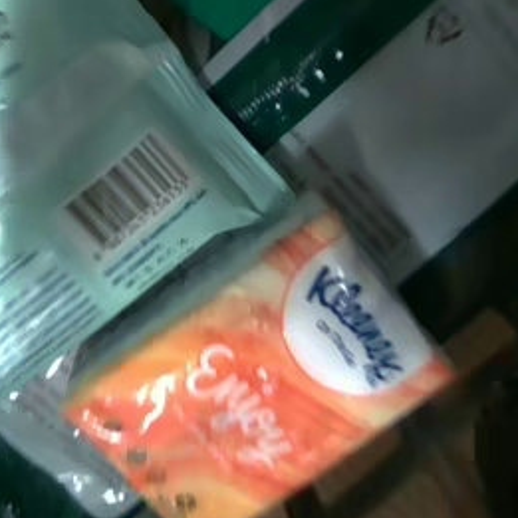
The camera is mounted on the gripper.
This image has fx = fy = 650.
- If the image were flipped top to bottom before planning, on which side, left or right, would the pale green packet at (18, 139) appear?
= left
- Which direction, left or right, is a sideways-moving arm going if it passes over the barcode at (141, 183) before the pale green packet at (18, 139)?
= left
- If this photo were mirrored side-to-side, on which side of centre would the barcode be: left or right?
= right
- For the sentence 'the barcode is ___ than the pale green packet at (18, 139)', which word would give a correct statement, bigger or smaller?
= smaller
